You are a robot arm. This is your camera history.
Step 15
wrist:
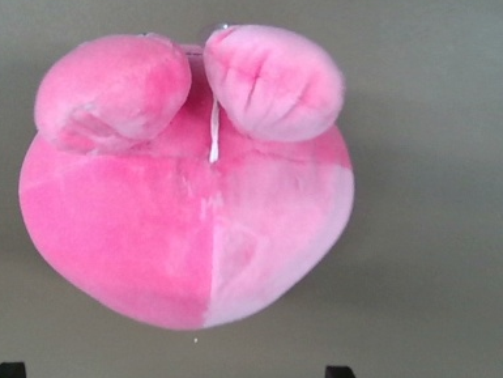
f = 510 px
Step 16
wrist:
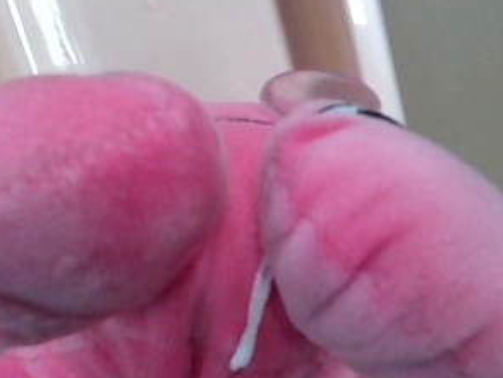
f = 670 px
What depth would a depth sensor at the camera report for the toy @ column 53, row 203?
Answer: About 0.14 m.
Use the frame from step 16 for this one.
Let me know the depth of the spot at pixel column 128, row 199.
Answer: About 0.14 m.
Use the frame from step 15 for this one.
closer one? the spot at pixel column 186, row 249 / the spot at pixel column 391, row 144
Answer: The spot at pixel column 186, row 249.
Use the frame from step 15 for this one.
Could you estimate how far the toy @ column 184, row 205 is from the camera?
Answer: About 0.22 m.
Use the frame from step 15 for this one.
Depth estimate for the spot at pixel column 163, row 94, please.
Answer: About 0.18 m.
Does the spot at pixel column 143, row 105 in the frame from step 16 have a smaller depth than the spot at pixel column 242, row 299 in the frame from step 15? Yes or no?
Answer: Yes.
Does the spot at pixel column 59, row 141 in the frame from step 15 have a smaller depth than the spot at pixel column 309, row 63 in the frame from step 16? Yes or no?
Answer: Yes.
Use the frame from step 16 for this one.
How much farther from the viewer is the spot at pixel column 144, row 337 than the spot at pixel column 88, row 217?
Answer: About 0.02 m.
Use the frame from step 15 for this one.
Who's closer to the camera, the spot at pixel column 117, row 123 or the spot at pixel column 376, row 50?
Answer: The spot at pixel column 117, row 123.
